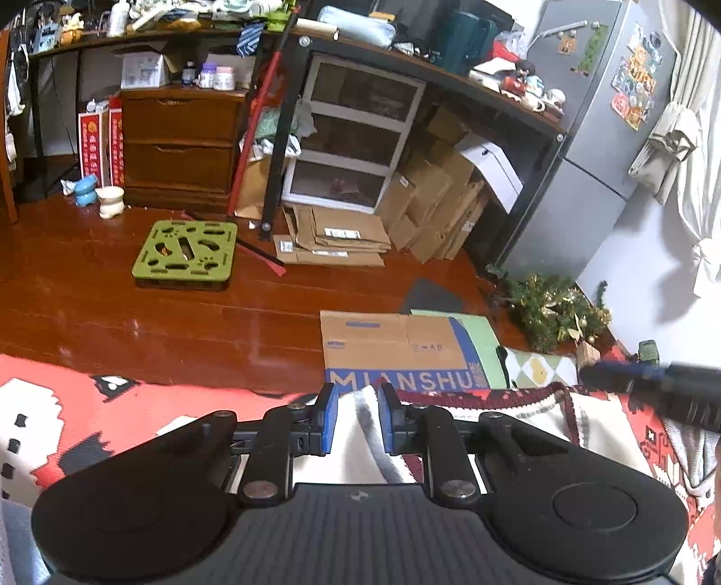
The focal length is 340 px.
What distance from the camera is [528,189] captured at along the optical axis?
3.656 feet

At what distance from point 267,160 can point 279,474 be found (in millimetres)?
1139

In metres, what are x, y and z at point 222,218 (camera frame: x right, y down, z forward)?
(-0.504, -0.350, 1.123)

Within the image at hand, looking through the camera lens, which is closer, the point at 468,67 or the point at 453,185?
the point at 468,67

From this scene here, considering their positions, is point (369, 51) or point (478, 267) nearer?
point (369, 51)

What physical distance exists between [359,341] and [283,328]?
8.21 inches

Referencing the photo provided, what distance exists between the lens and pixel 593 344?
1.194 meters

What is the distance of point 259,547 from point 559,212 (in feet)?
4.680

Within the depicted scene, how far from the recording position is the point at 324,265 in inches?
43.82

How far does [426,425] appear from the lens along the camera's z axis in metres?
0.091

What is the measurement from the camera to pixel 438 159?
119.3 centimetres

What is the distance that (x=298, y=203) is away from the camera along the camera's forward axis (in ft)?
4.371

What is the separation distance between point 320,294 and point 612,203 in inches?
50.85

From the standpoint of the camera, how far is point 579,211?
1.125 meters

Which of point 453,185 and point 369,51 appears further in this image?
point 453,185

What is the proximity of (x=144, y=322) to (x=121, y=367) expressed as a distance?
0.150 meters

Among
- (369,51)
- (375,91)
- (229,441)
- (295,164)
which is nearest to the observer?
(229,441)

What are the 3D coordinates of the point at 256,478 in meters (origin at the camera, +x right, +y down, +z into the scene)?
(-0.022, 0.035, 0.063)

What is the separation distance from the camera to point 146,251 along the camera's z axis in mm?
849

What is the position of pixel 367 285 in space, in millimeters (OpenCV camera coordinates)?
(25, -95, 1105)

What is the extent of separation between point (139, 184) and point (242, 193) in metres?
0.453

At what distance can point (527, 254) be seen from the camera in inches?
50.04

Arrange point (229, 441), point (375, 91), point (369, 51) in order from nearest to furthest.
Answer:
point (229, 441), point (369, 51), point (375, 91)
